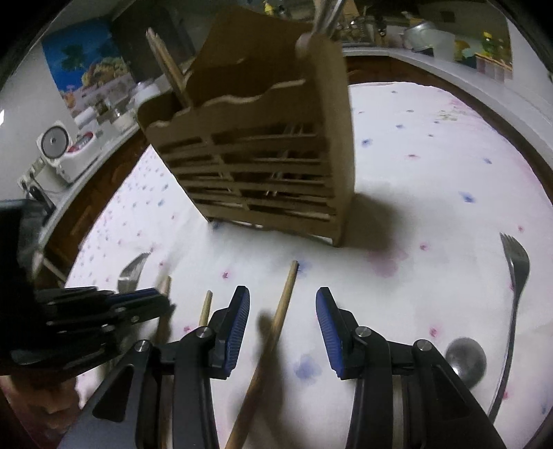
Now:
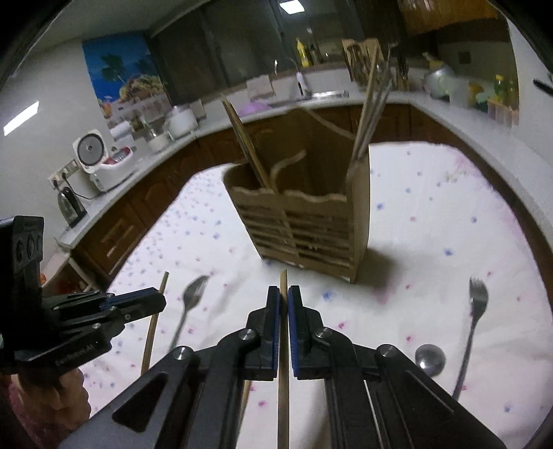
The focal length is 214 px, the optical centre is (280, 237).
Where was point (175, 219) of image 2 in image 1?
[126, 193]
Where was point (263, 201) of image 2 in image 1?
[183, 129]
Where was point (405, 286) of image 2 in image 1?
[419, 246]
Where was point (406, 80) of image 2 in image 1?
[385, 36]
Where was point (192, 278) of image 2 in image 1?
[132, 259]
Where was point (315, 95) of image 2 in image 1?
hidden
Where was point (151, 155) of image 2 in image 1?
[117, 136]
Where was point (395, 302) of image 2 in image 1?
[406, 272]
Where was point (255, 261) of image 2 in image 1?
[200, 227]
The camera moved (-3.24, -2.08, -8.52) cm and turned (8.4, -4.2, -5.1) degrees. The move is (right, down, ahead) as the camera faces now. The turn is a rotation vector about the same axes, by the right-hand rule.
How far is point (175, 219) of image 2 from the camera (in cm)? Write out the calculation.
Same point in image 1: (126, 193)
Lens distortion: too large to triangulate
Estimated depth ≈ 47.8 cm
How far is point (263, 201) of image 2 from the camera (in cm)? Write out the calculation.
Same point in image 1: (183, 129)
Lens distortion: too large to triangulate
Estimated depth ≈ 21.6 cm
